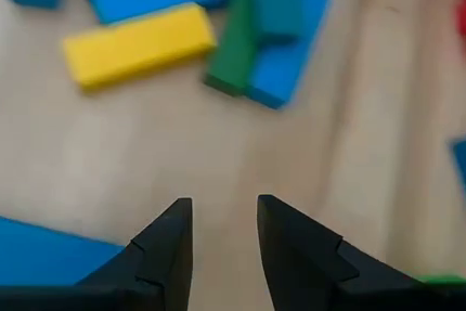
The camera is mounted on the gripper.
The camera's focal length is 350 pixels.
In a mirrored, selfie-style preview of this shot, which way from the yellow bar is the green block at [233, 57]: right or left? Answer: Left
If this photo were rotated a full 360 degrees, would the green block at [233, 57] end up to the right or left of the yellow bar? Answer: Right
